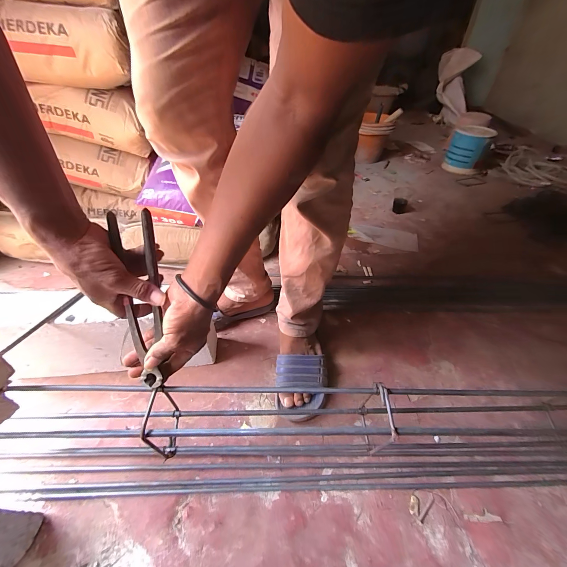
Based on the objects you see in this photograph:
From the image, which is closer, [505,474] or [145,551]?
[145,551]

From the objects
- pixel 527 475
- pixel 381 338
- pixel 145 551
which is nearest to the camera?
pixel 145 551

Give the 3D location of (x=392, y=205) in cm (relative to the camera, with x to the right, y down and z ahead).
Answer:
(47.5, -33.9, 115.7)

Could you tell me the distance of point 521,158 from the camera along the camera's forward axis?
1529mm

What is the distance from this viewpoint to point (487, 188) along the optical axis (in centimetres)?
142.1

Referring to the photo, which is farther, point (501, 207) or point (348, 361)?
point (501, 207)

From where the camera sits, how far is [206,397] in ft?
1.863

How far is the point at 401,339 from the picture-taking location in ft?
2.242

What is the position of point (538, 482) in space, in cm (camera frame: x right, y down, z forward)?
(45.4, 35.5, 47.3)

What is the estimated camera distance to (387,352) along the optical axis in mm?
650

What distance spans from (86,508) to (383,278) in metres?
0.859

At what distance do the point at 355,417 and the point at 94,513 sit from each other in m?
0.483

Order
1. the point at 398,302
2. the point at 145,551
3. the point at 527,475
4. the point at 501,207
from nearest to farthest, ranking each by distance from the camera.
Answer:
the point at 145,551, the point at 527,475, the point at 398,302, the point at 501,207

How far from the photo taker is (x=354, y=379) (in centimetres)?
59.4

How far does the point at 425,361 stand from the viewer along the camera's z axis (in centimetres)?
63.1

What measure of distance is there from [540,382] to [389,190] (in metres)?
0.983

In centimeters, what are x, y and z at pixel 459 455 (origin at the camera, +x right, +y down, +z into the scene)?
(32.9, 32.0, 49.5)

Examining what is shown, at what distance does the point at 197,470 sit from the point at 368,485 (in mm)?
303

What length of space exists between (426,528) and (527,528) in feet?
0.534

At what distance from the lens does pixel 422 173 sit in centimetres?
151.2

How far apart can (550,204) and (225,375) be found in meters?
1.575

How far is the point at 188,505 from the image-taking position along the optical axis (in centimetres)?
44.6

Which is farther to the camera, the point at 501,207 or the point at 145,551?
the point at 501,207
